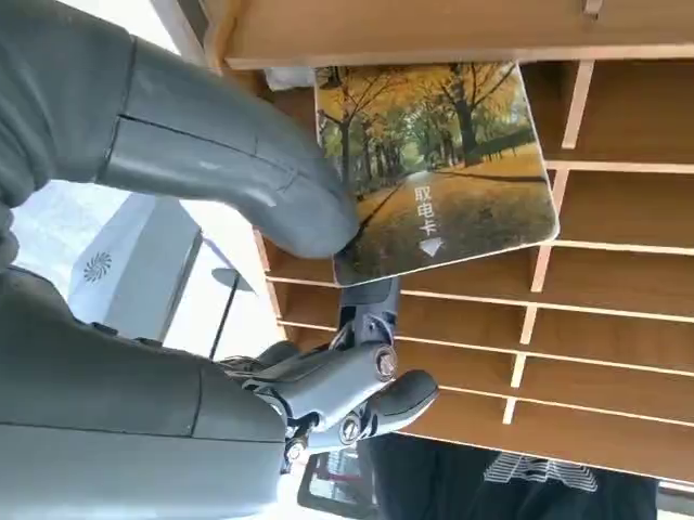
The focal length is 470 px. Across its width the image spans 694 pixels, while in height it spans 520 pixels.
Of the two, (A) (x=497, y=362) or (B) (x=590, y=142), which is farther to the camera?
(A) (x=497, y=362)

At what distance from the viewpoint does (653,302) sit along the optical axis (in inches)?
6.56

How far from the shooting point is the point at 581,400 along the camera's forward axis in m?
0.20

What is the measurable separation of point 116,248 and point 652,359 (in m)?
1.37

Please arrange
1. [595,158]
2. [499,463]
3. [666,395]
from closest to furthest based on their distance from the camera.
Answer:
[595,158], [666,395], [499,463]

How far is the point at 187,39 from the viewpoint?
186 mm

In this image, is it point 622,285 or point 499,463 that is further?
point 499,463

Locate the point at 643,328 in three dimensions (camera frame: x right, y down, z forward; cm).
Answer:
(11.9, 2.8, 19.0)

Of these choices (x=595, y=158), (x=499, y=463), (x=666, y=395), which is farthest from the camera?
(x=499, y=463)

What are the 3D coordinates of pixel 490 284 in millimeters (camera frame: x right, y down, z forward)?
(55, 9, 181)

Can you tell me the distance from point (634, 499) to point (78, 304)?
133.0cm

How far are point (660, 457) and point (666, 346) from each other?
84mm

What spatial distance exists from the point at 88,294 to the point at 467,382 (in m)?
1.28

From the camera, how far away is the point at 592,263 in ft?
0.59

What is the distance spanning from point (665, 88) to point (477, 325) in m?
0.11

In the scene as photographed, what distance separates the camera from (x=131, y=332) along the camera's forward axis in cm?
129.0

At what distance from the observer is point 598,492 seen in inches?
31.90

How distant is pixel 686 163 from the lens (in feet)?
0.45

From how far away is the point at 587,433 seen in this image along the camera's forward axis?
0.24 metres

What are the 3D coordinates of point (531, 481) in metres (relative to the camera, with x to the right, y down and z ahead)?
(0.322, 0.387, 0.817)

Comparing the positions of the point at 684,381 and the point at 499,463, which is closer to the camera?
the point at 684,381

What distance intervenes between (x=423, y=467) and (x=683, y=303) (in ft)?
2.49

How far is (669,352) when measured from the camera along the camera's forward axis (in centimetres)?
18.3
